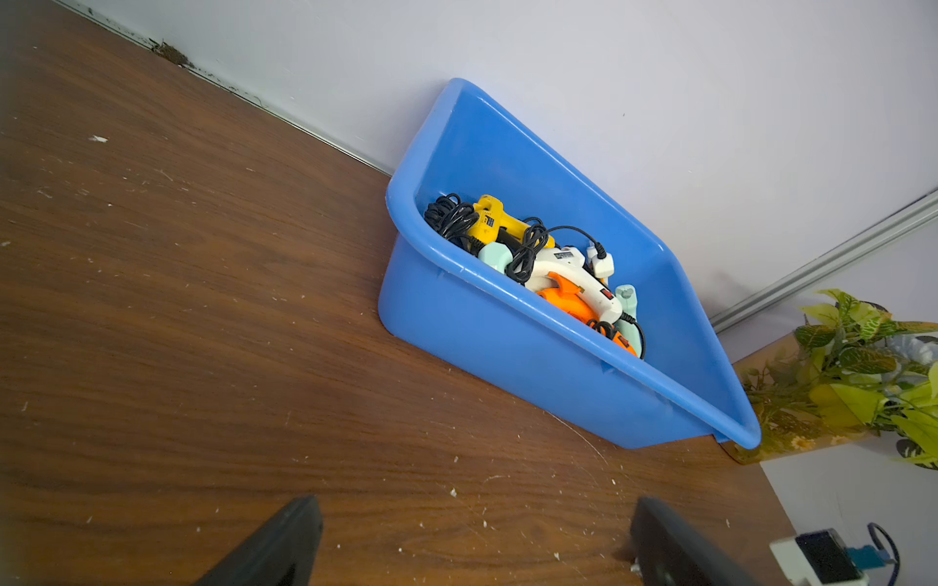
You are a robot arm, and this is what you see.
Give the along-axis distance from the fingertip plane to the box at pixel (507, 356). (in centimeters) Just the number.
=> 17.0
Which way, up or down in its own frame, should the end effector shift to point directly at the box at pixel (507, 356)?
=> down
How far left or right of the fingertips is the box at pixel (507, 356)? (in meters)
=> right 0.032
